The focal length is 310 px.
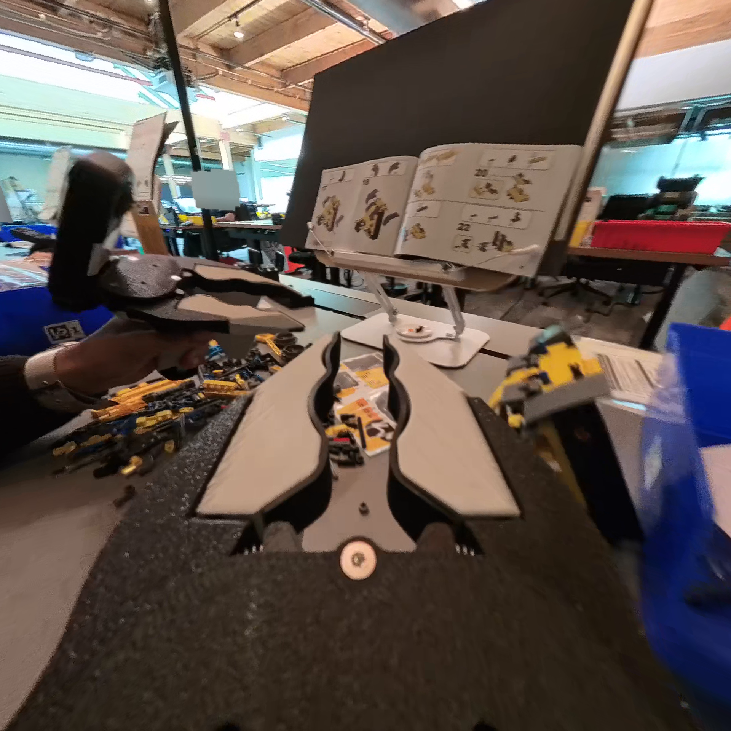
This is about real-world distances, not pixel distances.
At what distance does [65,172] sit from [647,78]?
696.1cm

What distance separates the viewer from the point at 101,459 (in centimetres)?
27.3

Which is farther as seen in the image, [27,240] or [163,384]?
[27,240]

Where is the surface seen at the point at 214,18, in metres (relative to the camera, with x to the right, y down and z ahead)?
(-2.114, -4.854, 4.294)

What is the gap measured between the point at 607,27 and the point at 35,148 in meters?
7.229

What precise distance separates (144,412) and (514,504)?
0.380 meters

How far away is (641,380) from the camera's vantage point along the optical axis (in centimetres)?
40.4

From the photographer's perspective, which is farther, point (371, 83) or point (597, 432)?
point (371, 83)

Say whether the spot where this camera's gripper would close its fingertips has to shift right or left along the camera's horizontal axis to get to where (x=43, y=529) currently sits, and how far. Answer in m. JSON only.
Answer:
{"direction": "left", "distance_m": 0.230}

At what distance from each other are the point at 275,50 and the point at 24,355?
6.672 m

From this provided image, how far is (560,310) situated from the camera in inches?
120.02

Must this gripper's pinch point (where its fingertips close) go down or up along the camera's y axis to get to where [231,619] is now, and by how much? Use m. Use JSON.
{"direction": "down", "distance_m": 0.052}

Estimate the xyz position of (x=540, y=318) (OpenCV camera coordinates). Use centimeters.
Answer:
(161.1, -43.0, 282.5)

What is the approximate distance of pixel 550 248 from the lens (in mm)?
308

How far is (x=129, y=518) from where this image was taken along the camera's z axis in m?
0.062

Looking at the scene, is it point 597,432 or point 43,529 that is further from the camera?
point 43,529

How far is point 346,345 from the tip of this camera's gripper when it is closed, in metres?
0.361

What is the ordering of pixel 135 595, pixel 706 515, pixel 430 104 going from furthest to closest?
pixel 430 104
pixel 706 515
pixel 135 595

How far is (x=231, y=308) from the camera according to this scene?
0.867ft

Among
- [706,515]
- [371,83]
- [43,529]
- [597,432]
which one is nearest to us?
[706,515]

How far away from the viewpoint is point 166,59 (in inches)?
180.16

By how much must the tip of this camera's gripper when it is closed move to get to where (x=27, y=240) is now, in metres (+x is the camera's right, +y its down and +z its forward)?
(-1.852, -0.674, 1.530)

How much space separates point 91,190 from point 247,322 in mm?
125

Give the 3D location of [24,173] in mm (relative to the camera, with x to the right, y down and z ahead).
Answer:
(-4795, -2693, 4308)

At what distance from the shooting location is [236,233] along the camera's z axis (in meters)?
3.098

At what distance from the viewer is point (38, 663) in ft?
0.509

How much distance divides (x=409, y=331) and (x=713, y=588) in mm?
422
